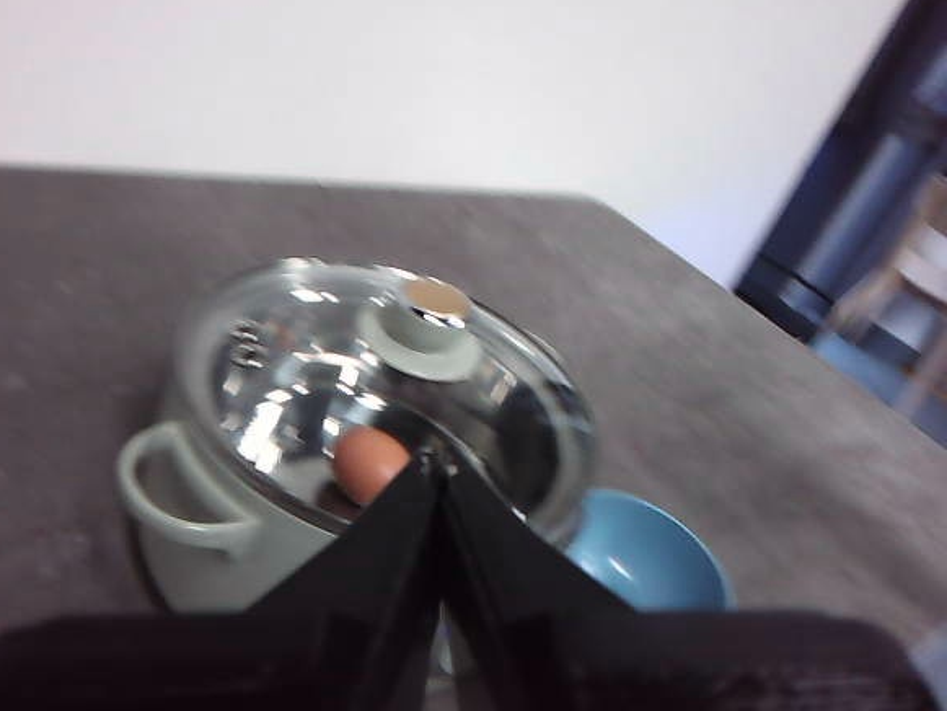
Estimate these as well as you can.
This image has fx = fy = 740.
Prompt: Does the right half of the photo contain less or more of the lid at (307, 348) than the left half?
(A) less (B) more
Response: (A)

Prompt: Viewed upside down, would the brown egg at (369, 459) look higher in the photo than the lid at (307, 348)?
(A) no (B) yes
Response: (B)

